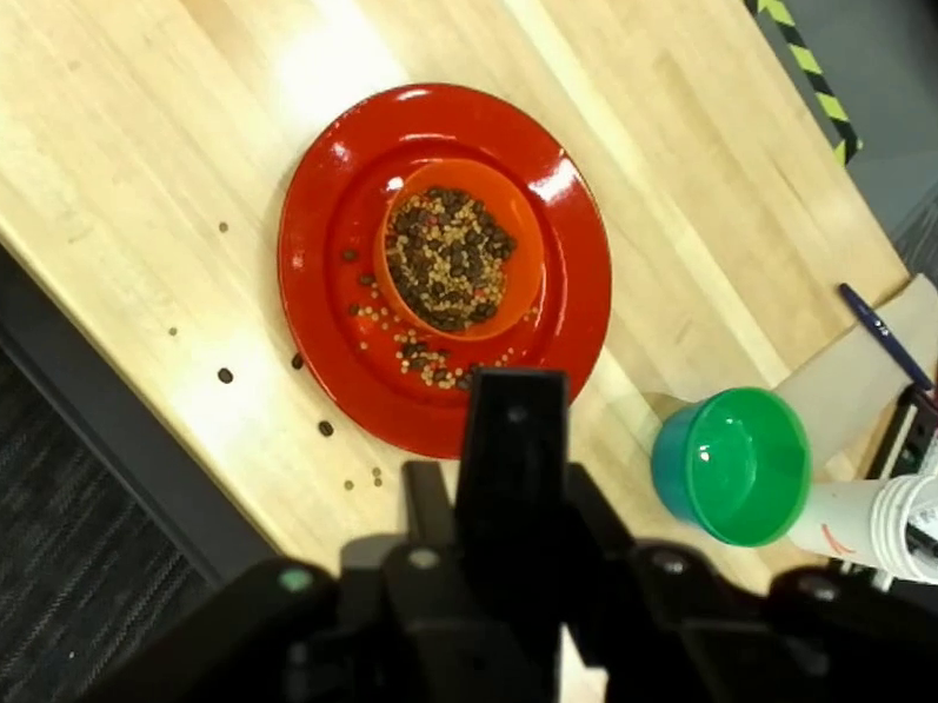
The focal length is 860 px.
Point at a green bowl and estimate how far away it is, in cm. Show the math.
Pixel: (749, 466)
Edges: (663, 502), (808, 441)
Span in the image = sqrt((808 - 663)**2 + (502 - 441)**2) = 157 px
True span ~ 12.4 cm
Depth = focal length * true span / span in the image = 860 * 12.4 / 157 = 67.9 cm
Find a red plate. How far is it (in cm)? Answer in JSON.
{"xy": [324, 342], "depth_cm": 56.6}
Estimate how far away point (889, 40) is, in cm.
214.5
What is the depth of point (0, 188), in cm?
51.4
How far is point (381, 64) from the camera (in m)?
0.609
